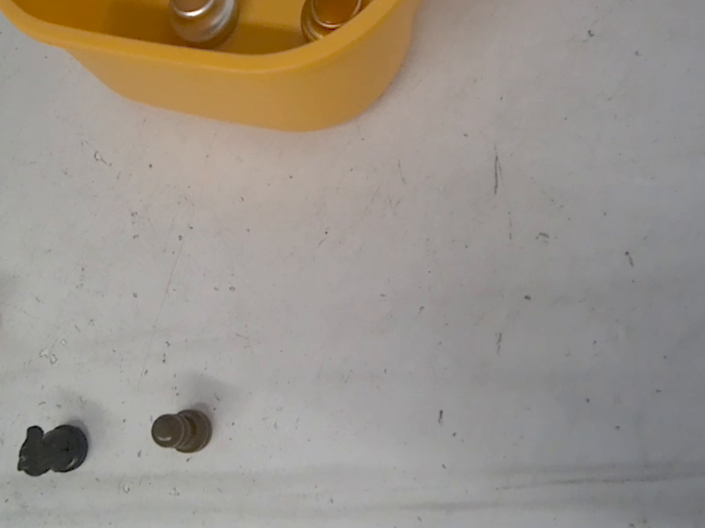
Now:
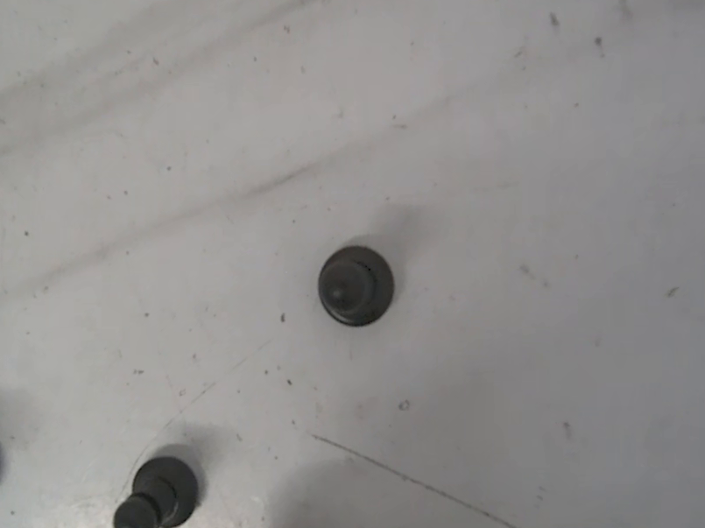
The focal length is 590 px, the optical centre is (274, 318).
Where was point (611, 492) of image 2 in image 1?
out of view
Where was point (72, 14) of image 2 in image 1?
[286, 447]
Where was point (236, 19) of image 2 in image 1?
[389, 498]
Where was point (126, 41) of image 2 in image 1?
[316, 479]
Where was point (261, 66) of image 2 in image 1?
out of view
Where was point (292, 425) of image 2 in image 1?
out of view
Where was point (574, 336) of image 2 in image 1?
out of view
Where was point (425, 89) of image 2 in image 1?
out of view
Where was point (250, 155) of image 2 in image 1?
out of view
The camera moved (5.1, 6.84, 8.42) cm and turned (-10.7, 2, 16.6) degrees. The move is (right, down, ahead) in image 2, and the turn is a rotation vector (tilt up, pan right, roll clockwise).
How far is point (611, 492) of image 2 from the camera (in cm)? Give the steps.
Same point in image 1: out of view, so can't triangulate
Estimated depth ≈ 11.8 cm
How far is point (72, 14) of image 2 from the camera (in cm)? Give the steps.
Same point in image 1: (286, 447)
Lens distortion: small, but non-square pixels can throw off triangulation
Estimated depth ≈ 13.9 cm
